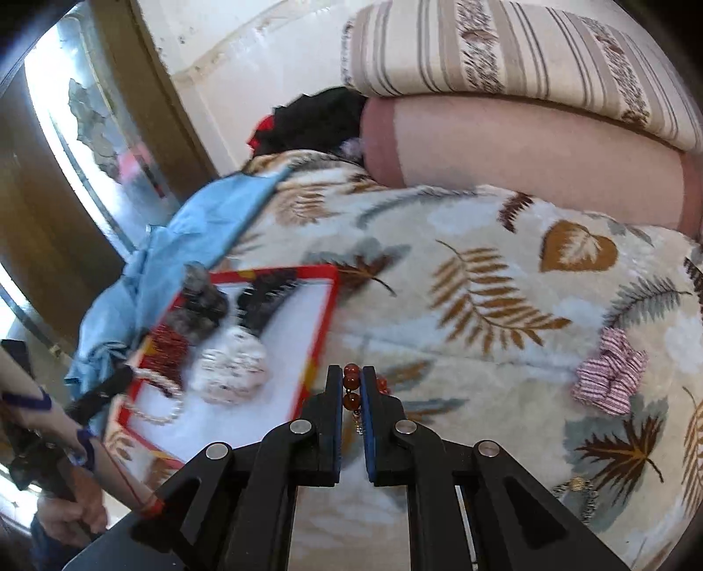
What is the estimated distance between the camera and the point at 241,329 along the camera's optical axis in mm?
252

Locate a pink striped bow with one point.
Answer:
[611, 374]

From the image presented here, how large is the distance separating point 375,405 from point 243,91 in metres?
1.163

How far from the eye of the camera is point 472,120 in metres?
0.353

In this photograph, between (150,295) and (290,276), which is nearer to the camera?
(290,276)

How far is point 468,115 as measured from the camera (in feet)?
1.152

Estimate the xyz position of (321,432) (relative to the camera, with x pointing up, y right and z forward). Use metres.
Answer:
(-0.040, -0.008, 0.078)

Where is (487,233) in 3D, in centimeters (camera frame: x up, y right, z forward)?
(9.6, 19.3, 32.6)

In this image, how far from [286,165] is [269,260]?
1.049ft

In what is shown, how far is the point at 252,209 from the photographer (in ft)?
1.680

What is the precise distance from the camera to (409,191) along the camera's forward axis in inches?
17.92

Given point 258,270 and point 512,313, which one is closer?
point 512,313

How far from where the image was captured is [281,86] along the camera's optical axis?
0.690 metres

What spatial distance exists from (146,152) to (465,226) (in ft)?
3.901

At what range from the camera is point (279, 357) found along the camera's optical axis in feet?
0.914

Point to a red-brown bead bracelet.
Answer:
(352, 387)

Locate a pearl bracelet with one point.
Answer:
(158, 391)

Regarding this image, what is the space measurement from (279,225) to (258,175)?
0.298 m

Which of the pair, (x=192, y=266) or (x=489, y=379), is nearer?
(x=489, y=379)

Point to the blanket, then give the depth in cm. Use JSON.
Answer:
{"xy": [483, 246], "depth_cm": 31.1}

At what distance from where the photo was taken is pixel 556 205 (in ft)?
1.152

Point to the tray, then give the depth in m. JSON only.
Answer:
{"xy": [327, 308], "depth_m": 0.290}
